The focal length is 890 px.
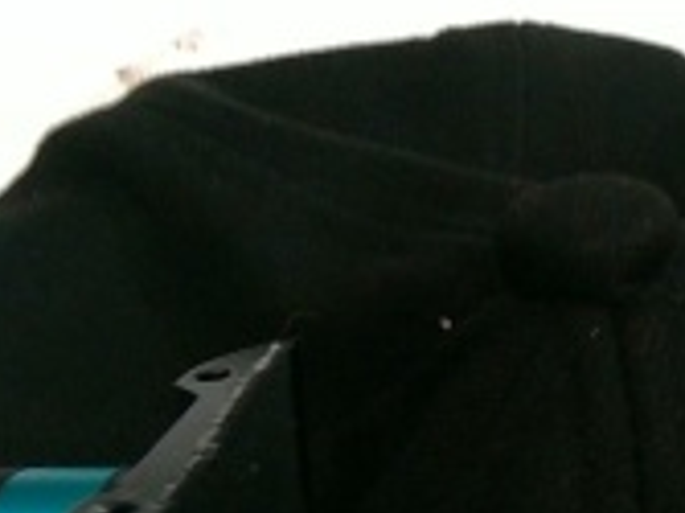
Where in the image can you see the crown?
(584, 235)

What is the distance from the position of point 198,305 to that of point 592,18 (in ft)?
0.431

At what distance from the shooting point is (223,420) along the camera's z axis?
0.085 meters

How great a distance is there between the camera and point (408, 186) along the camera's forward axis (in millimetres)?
171

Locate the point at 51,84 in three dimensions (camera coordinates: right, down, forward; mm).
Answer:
(-69, -41, 240)

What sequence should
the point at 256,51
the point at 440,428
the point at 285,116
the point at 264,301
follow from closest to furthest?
the point at 440,428, the point at 264,301, the point at 285,116, the point at 256,51

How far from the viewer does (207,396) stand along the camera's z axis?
91mm

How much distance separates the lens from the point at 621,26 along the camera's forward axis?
227 millimetres

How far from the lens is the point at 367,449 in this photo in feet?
0.425

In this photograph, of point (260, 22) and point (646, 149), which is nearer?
point (646, 149)

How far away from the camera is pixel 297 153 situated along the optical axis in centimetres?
17.9

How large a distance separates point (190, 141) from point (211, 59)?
0.061 m

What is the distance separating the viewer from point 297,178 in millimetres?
176

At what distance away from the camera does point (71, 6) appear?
25.3 cm

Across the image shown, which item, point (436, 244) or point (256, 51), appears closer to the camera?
point (436, 244)

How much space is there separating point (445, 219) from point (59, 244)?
7.0 cm

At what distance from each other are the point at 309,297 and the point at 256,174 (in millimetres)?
32

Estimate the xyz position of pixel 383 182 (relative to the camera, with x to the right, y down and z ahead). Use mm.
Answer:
(8, -14, 172)
